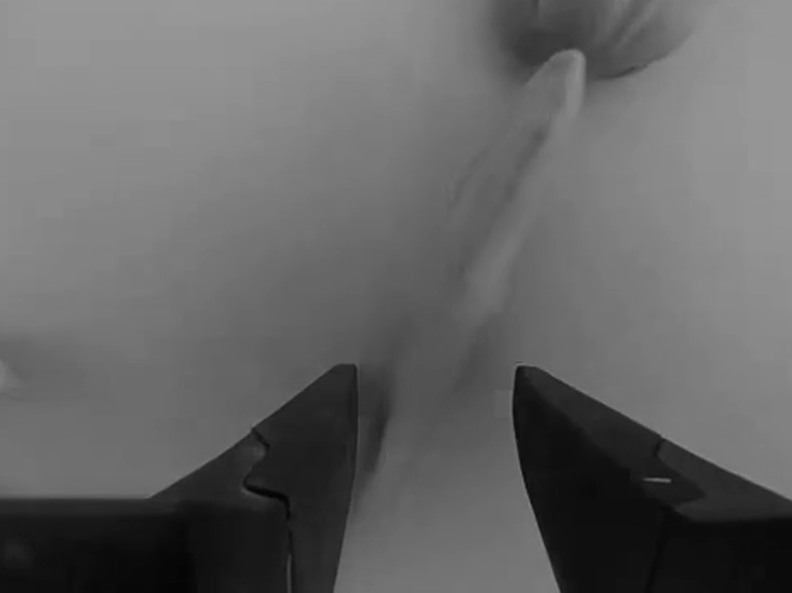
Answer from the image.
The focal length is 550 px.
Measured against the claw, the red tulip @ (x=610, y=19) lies right.
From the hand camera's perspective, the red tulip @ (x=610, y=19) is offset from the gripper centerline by six centimetres up.
